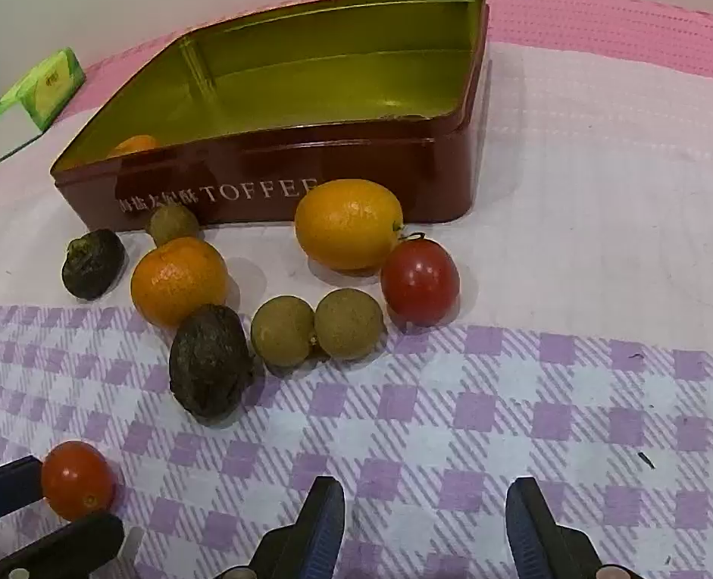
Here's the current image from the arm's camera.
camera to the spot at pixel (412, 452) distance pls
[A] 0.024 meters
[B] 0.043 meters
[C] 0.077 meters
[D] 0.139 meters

[D]

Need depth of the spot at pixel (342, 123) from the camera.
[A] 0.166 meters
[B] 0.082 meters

[A]

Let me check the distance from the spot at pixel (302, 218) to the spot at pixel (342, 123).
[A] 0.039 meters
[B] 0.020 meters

[A]

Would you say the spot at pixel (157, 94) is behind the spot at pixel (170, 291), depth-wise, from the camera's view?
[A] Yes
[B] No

[A]

